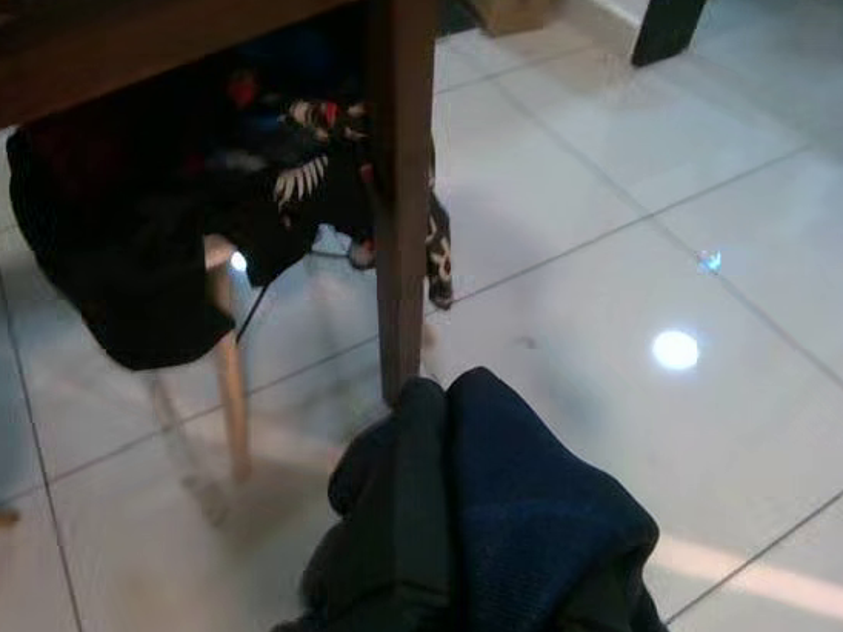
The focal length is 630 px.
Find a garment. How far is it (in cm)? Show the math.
Location: (211, 148)
Endpoints: (42, 267), (366, 148)
Span in pixels = √((366 - 42)² + (267 - 148)²) = 345 px
Physical span ≈ 32.3 cm
Distance = focal length · physical span / span in pixels = 630 · 32.3 / 345 = 59.0 cm
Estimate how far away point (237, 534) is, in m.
0.816
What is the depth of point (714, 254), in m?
1.114
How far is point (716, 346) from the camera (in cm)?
99.7
